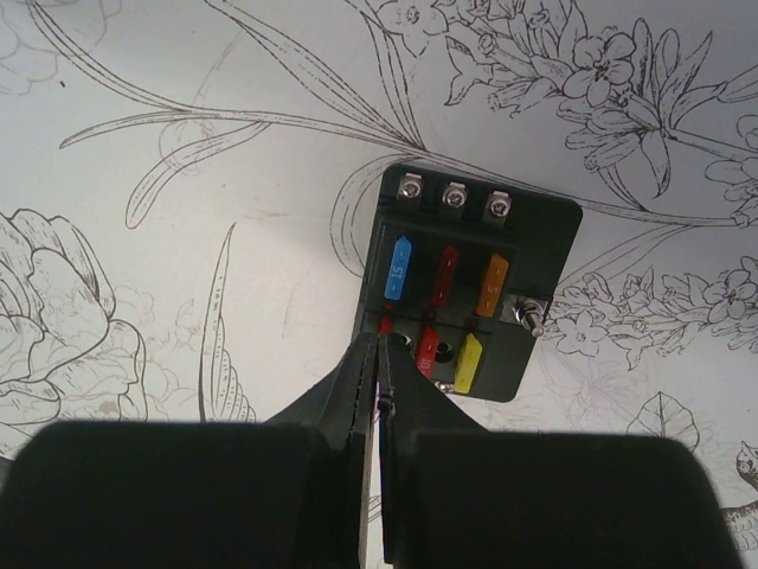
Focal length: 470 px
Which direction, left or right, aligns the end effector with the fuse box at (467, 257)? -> right
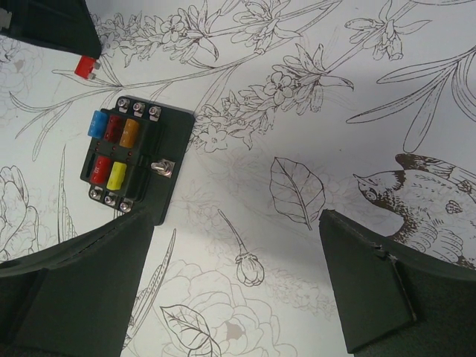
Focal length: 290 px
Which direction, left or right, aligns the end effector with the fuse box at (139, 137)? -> left
